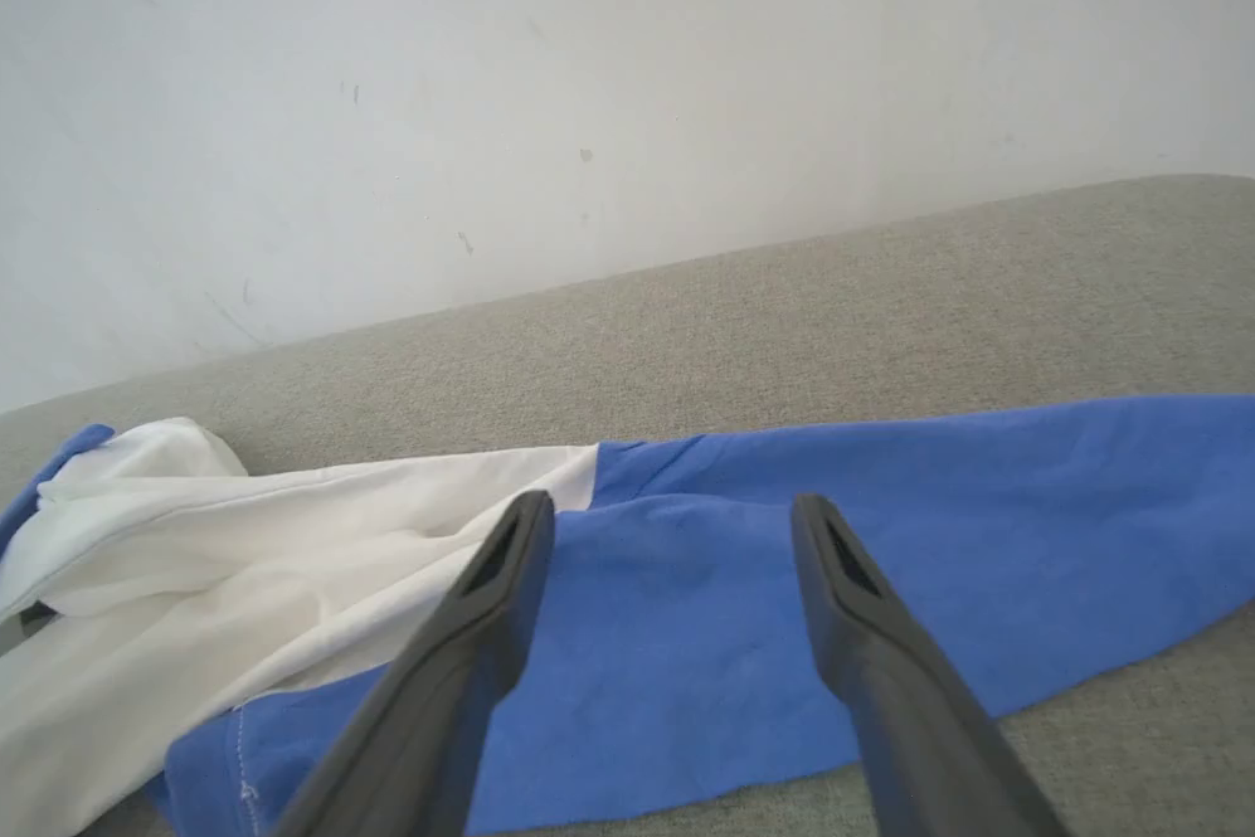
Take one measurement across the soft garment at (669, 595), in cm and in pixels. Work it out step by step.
Real span ≈ 11.3 cm
Endpoints: (656, 443), (687, 802)
Span in the image = √((687 - 656)² + (802 - 443)²) = 360 px
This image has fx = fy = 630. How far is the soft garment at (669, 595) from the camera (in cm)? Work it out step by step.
Distance from the camera = focal length × real span / span in the image = 630 × 11.3 / 360 = 19.8 cm
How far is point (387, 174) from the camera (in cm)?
49.3
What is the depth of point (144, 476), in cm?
24.8
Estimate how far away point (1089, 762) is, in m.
0.150
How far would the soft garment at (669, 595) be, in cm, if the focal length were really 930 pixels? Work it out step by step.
Distance from the camera = focal length × real span / span in the image = 930 × 11.3 / 360 = 29.2 cm
